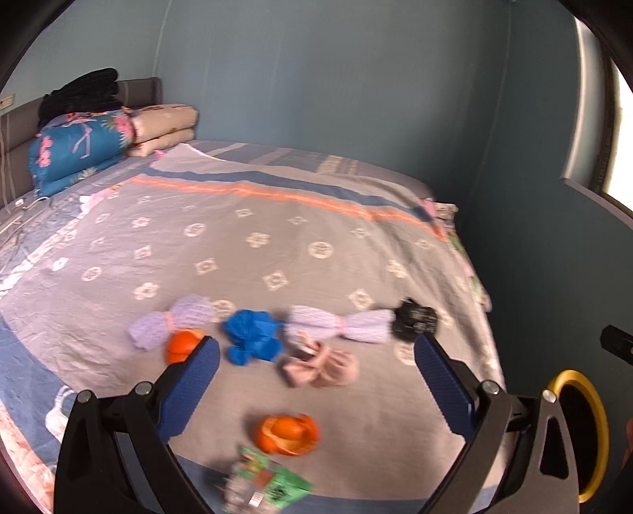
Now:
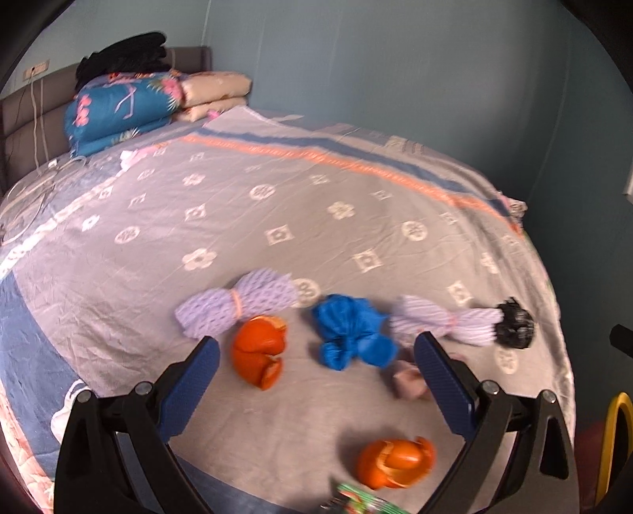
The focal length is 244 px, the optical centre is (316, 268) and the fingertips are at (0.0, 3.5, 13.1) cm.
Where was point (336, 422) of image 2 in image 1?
[241, 404]
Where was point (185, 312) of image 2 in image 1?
[135, 330]
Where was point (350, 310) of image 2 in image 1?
[248, 320]
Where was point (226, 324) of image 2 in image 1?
[164, 336]
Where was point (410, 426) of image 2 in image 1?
[299, 406]
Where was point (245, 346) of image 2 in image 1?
[175, 350]
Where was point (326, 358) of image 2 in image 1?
[231, 356]
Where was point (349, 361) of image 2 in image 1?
[249, 358]
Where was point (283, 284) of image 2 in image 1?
[202, 305]
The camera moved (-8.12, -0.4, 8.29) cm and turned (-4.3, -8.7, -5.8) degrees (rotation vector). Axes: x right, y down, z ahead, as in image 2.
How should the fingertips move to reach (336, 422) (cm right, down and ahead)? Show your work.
Same point in image 1: (241, 404)
Lens distortion: too large to triangulate
Depth ≈ 18.4 cm
Right of the camera ≈ 1.8 cm
Down from the camera ≈ 13.6 cm
Offset = (right, down, depth) - fingertips = (1.8, 13.6, 18.4) - (0.0, 3.5, 13.1) = (1.8, 10.1, 5.3) cm
Is that point where the fingertips would close? no
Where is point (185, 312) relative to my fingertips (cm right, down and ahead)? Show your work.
Same point in image 1: (135, 330)
Lens distortion: too large to triangulate
Depth ≈ 20.5 cm
Right of the camera ≈ -12.5 cm
Down from the camera ≈ 4.2 cm
Offset = (right, down, depth) - fingertips = (-12.5, 4.2, 20.5) - (0.0, 3.5, 13.1) = (-12.5, 0.7, 7.4) cm
Is that point where the fingertips would close? no
